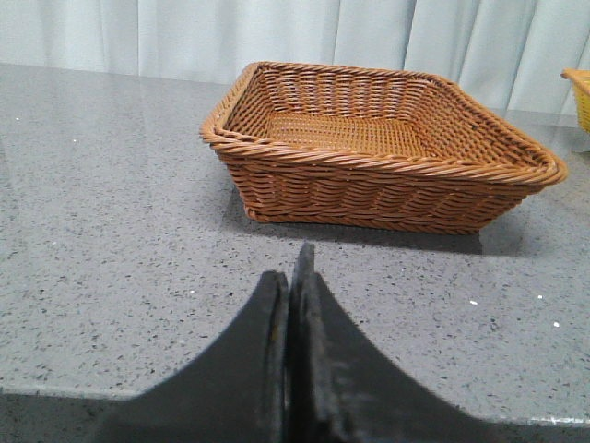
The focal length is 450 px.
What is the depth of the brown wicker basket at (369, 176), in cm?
29.7
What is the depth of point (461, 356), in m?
0.22
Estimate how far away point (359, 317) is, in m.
0.24
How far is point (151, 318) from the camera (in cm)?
22.7
